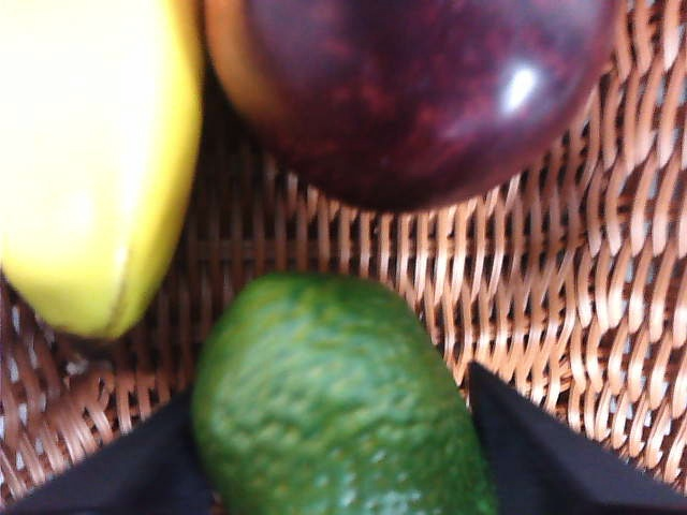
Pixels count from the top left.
please estimate depth for the yellow fruit at pixel [87, 161]
(Unit: mm) Leave out the unit. Answer: 83
How far does the camera sit from the basket at pixel [537, 279] (mm)? Leave out the unit. Answer: 142
Range to the dark maroon fruit at pixel [408, 97] (mm)? Leave out the unit. Answer: 73
In the actual world, the spot at pixel [327, 491] is how far from the dark maroon fruit at pixel [408, 97] (mm)? Leave out the unit. Answer: 61
Please tell me the depth of the avocado at pixel [334, 408] as seen from the camera. (Unit: mm) Leave out the unit. Answer: 78
Not the pixel distance, the real one: how far is the avocado at pixel [334, 408] from the basket at pixel [537, 279] (mm)? Leave out the unit. Answer: 87
